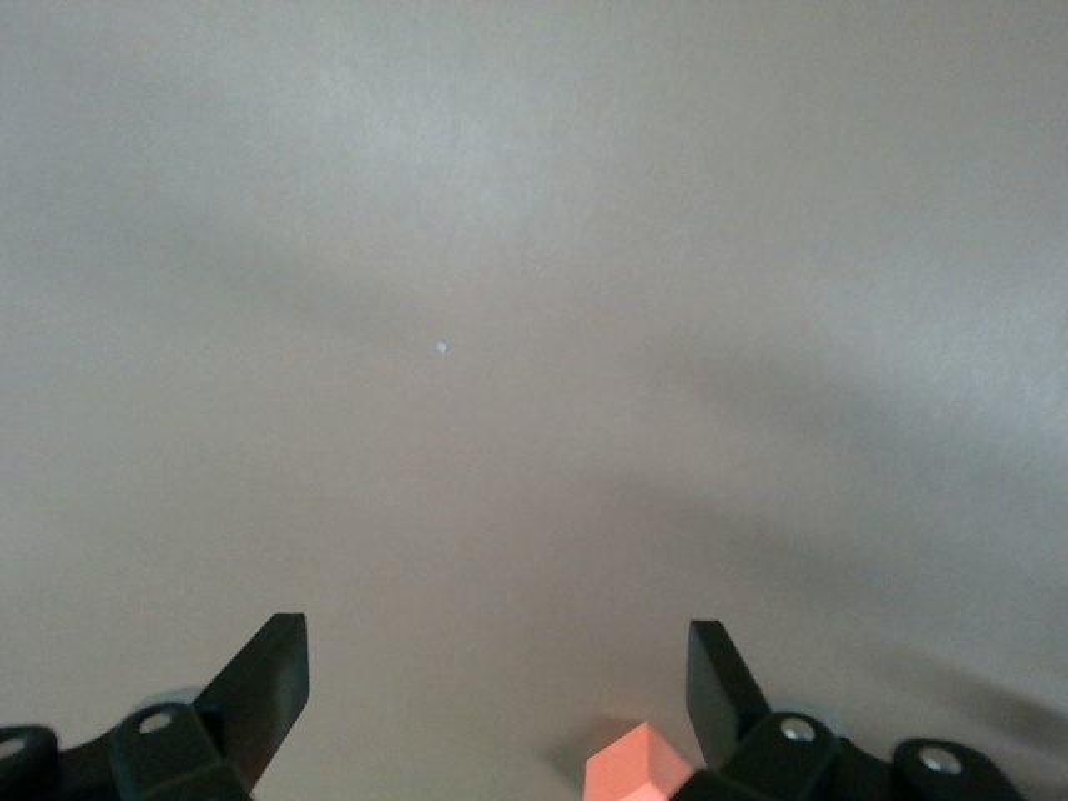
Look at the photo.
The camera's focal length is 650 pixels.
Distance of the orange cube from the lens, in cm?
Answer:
44.3
